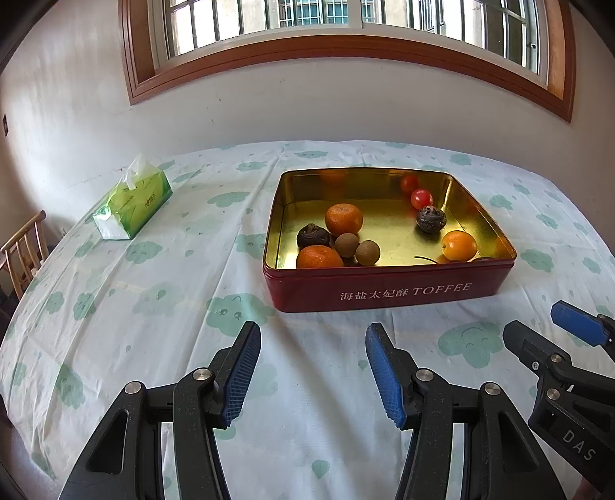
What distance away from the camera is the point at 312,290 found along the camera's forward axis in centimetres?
18.5

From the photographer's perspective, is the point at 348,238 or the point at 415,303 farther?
the point at 348,238

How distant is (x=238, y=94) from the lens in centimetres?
58.4

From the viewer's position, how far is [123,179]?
312mm

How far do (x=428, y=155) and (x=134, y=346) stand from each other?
23.96 inches

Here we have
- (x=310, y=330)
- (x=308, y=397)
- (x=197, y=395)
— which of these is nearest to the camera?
(x=197, y=395)

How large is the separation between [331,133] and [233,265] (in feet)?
1.767

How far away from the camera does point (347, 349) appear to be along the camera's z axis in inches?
6.92

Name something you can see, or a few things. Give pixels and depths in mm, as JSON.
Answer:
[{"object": "counter", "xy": [152, 352], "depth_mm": 176}, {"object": "red toffee tin", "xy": [386, 289], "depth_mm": 183}, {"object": "cherry tomato", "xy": [421, 198], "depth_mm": 293}]

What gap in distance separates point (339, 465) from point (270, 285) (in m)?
0.143

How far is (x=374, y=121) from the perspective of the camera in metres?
0.590

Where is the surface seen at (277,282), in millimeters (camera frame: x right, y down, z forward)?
(-22, 24, 180)

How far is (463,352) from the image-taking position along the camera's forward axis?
15.9 cm

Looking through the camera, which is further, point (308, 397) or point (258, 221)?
point (258, 221)

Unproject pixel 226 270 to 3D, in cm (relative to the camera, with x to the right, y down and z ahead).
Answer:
(-8.6, 2.1, 24.7)

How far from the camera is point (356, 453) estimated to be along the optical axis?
0.115 meters

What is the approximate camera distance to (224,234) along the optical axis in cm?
29.4

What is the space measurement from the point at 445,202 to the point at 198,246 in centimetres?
34.4
